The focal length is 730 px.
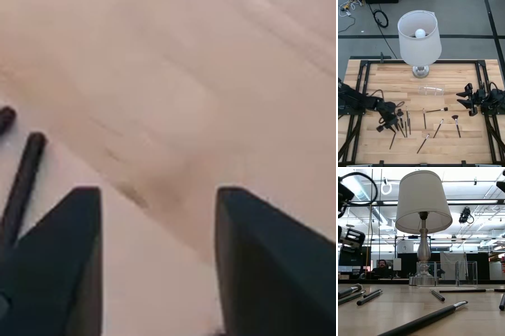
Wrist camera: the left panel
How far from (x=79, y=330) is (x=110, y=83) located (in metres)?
0.14

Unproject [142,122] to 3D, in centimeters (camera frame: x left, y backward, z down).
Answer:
(0.8, -20.6, -1.3)

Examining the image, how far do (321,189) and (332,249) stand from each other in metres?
0.12

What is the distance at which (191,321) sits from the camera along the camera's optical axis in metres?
0.18

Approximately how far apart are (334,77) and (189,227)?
77mm

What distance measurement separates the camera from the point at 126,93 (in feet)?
0.69

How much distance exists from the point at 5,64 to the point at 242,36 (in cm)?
7.7

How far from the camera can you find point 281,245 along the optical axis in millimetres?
87

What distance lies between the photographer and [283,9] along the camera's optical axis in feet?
0.81

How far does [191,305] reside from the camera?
17.8cm

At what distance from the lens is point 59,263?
7.9 cm

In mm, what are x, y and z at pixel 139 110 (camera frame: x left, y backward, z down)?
(8, -208, -17)

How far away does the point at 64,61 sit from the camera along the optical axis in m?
0.21

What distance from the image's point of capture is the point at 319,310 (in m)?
0.07

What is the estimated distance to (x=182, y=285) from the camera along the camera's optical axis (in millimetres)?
181

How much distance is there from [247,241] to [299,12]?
171 mm

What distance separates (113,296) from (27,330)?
4.36 inches

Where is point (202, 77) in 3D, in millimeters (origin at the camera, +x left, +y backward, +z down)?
(-10, -220, -28)
